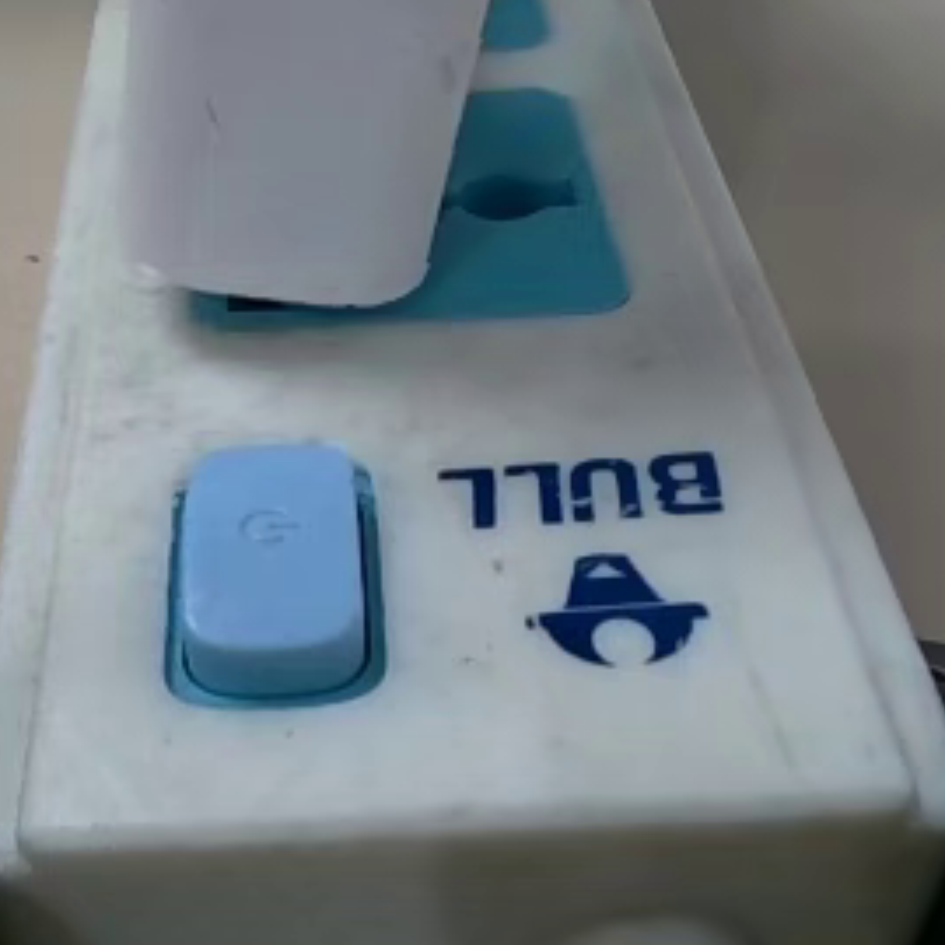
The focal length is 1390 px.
If a laser dot intended for the blue socket seen at (516, 211) fell on the blue switch seen at (271, 575), would the dot be off to the left or right of where it should be? Answer: left
Suppose someone exchanges the positions of the blue socket seen at (516, 211) and the blue switch seen at (271, 575); where would the blue socket seen at (516, 211) sit relative to the blue switch seen at (271, 575) in the photo, left or right? Answer: left
